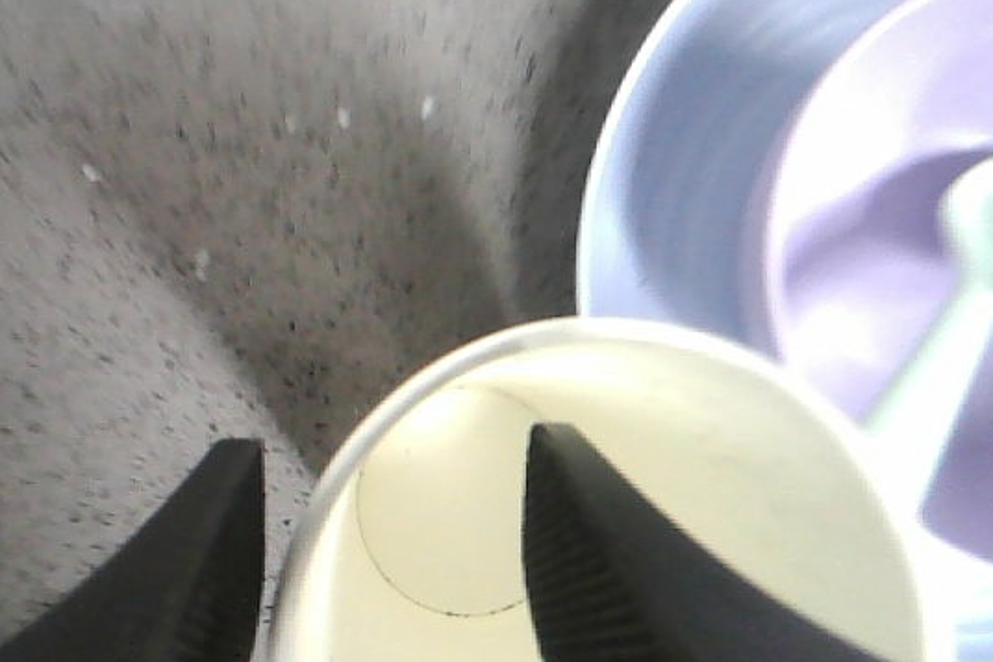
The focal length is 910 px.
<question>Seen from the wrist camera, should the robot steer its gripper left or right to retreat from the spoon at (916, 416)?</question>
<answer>left</answer>
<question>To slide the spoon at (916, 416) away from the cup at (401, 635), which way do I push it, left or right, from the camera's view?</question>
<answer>right</answer>
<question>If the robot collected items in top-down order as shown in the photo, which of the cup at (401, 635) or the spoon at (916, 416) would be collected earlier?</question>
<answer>the spoon</answer>
